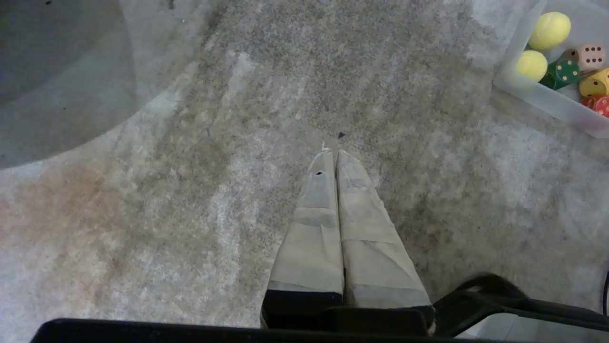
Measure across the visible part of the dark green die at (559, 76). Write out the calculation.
Physical span ≈ 4.7 cm
Endpoints: (554, 62), (563, 86)
Span in pixels = sqrt((563 - 554)^2 + (86 - 62)^2) = 26 px
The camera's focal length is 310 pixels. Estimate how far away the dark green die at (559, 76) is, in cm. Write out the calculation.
Distance = focal length * physical span / span in pixels = 310 * 4.7 / 26 = 56.0 cm
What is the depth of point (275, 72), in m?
0.587
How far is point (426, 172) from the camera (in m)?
0.588
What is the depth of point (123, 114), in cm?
57.4
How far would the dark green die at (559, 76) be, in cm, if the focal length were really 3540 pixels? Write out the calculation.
Distance = focal length * physical span / span in pixels = 3540 * 4.7 / 26 = 639.9 cm
